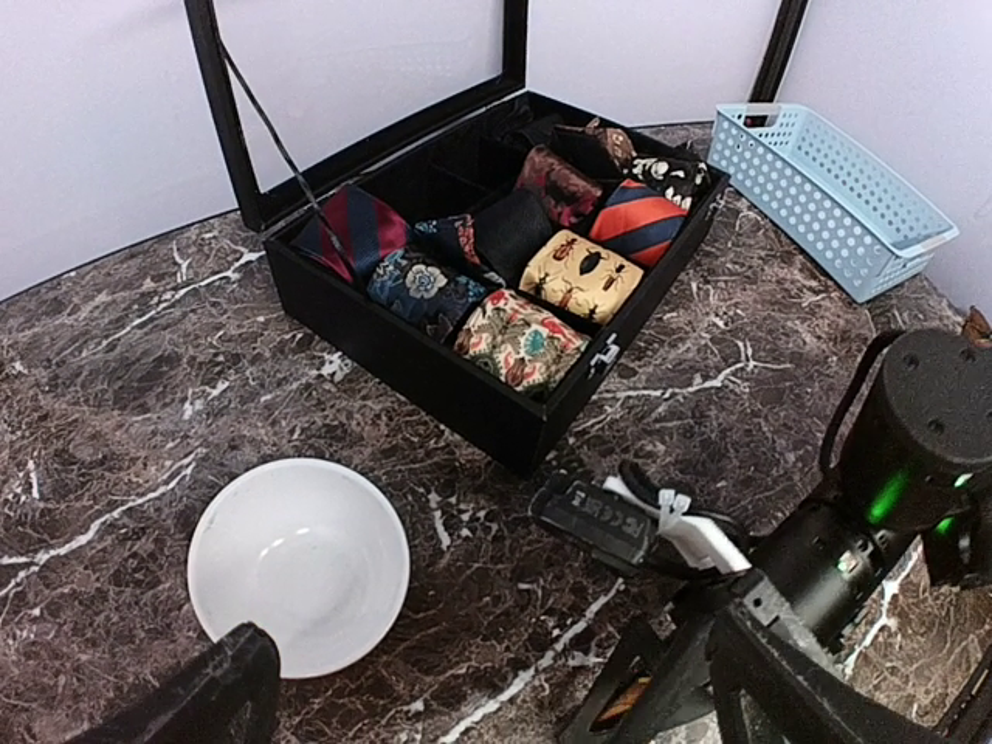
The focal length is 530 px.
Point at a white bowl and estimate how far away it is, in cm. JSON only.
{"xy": [298, 551], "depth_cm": 28.3}
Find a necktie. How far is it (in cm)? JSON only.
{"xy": [639, 223], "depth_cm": 39.3}
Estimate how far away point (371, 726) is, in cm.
24.0
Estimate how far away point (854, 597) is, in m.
0.17
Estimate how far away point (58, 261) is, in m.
0.45
